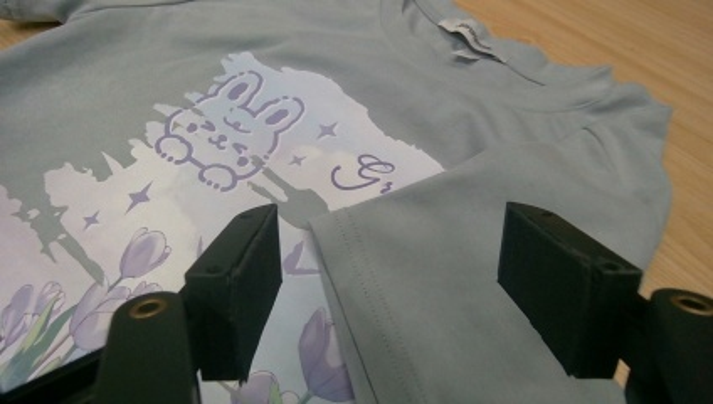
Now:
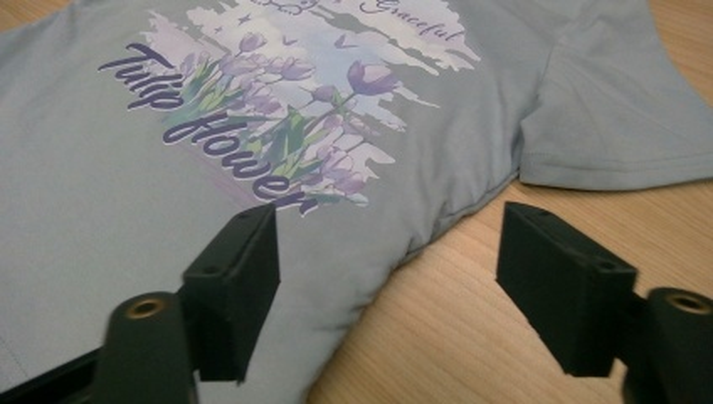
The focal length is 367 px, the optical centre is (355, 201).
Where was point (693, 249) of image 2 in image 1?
out of view
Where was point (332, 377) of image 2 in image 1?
out of view
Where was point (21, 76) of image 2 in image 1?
out of view
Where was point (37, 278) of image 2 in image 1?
out of view
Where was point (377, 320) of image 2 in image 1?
out of view
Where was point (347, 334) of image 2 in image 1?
out of view
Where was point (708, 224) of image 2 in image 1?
out of view
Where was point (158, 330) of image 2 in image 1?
on the gripper
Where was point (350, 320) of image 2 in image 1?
out of view
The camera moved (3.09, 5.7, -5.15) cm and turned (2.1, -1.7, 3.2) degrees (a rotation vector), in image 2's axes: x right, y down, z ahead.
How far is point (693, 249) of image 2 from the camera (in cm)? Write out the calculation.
Same point in image 1: out of view, so can't triangulate
Depth by eye: about 19.2 cm
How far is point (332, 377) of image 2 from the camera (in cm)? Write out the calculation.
Same point in image 1: out of view, so can't triangulate
Depth by eye: about 15.9 cm
